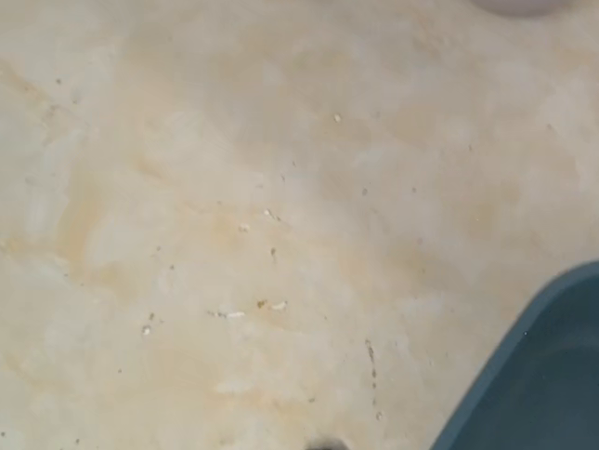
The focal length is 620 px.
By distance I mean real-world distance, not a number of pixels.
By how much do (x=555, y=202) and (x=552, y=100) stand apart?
5.7cm

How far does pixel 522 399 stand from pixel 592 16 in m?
0.212

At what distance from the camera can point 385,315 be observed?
11.89 inches

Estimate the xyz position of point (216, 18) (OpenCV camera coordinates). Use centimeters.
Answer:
(-4.5, -11.4, 37.8)

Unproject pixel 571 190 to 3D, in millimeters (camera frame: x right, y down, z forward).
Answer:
(144, -16, 308)

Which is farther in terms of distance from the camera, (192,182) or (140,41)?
(140,41)

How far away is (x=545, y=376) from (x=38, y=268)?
25.3 cm

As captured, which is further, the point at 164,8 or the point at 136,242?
the point at 164,8

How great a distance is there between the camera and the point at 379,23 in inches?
14.21

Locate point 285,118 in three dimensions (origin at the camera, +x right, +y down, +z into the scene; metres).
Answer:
(-0.005, -0.054, 0.348)

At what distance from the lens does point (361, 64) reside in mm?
353

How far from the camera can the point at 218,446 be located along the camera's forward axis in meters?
0.294

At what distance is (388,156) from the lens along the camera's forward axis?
0.330m

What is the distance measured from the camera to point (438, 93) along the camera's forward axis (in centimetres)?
34.0

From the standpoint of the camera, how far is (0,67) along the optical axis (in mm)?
384

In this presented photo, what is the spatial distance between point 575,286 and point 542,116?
12.4 cm

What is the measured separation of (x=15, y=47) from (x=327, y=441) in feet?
0.898

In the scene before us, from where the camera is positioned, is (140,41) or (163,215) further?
(140,41)

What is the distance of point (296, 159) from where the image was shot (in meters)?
0.338

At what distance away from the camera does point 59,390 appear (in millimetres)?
315

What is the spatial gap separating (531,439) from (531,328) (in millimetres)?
66
